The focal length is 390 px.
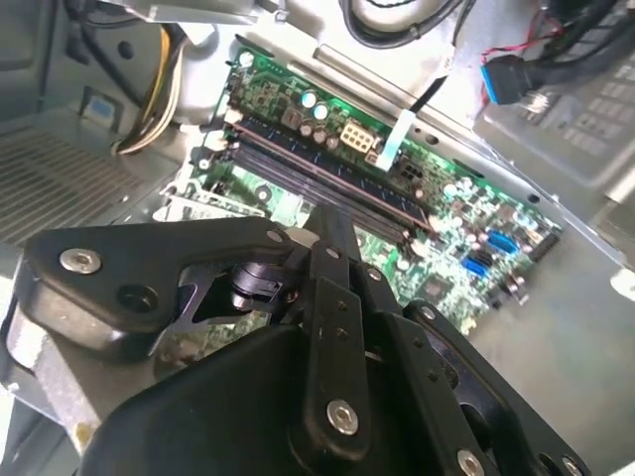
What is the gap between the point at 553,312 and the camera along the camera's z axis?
253mm

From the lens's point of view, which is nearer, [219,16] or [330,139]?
[219,16]

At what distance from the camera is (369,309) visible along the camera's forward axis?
0.106 meters

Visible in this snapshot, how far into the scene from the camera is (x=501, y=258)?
0.933 feet

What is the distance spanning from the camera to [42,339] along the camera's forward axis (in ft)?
0.218

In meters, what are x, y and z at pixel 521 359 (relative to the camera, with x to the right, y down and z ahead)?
(0.137, 0.082, 0.260)

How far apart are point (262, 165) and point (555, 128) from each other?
165 millimetres

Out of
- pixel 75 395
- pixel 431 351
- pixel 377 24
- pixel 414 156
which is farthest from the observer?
pixel 414 156

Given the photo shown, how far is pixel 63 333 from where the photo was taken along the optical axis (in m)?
0.066

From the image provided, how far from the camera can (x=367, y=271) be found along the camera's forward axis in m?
0.124

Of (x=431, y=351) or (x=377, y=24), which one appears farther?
(x=377, y=24)

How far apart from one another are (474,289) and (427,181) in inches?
3.85

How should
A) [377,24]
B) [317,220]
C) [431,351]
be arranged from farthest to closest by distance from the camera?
[377,24] > [317,220] > [431,351]

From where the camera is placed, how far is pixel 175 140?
0.268 m

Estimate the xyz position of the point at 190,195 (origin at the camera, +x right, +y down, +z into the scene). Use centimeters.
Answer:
(-8.4, -2.7, 25.9)

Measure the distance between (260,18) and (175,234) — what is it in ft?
0.604

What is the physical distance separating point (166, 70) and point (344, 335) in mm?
222

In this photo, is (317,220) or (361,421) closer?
(361,421)

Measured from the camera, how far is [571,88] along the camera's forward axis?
167 mm

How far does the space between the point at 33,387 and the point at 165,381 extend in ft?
0.100

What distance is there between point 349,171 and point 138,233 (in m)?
0.176

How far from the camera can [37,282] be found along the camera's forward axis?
0.208ft

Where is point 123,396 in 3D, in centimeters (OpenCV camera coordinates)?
(-3.1, 2.6, 6.3)
